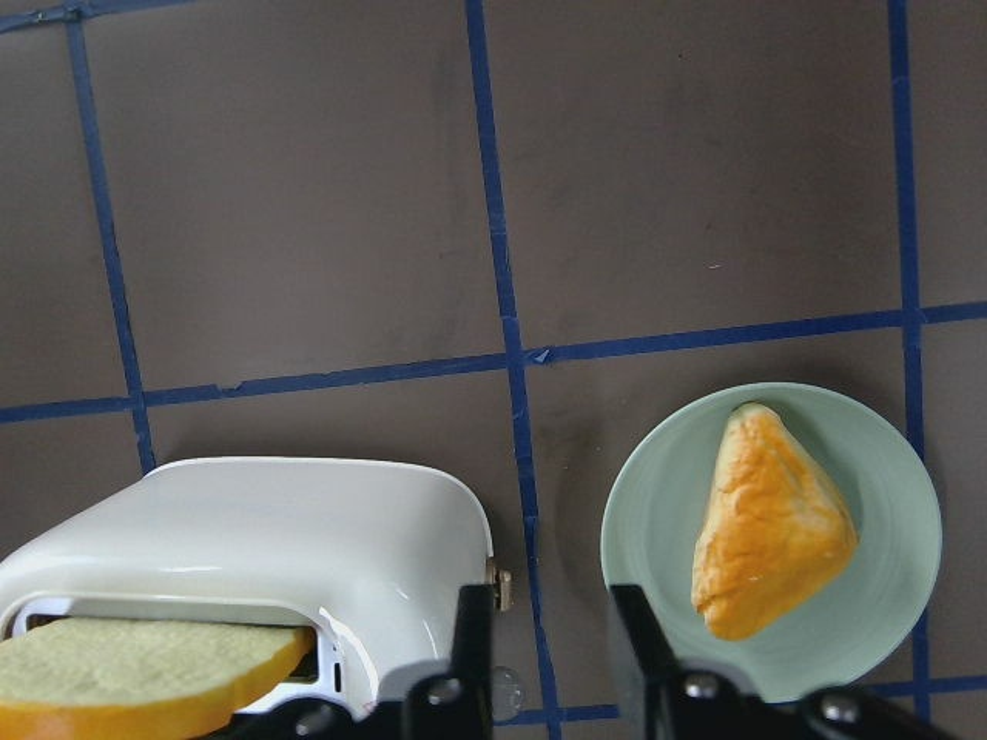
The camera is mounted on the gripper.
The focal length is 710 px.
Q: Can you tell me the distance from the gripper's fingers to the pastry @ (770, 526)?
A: From the end effector fingertips to the pastry @ (770, 526) it is 0.277 metres.
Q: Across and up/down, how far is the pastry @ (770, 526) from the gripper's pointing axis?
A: In the gripper frame, pointing the fingers straight at the pastry @ (770, 526) calls for a shift of 0.140 metres right and 0.051 metres down.
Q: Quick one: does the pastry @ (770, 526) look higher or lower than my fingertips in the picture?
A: In the picture, the pastry @ (770, 526) appears higher than the fingertips.
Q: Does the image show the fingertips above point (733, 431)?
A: No.
